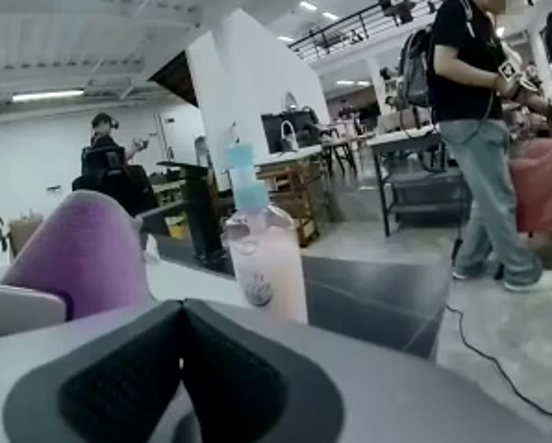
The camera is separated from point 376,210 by 2.79 m.
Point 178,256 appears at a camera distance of 0.59 m.
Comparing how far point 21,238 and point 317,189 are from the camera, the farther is point 21,238.
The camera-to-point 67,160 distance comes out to 3.87 m.
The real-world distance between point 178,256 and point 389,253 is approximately 1.89 m.
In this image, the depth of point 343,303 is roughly 0.34 m.
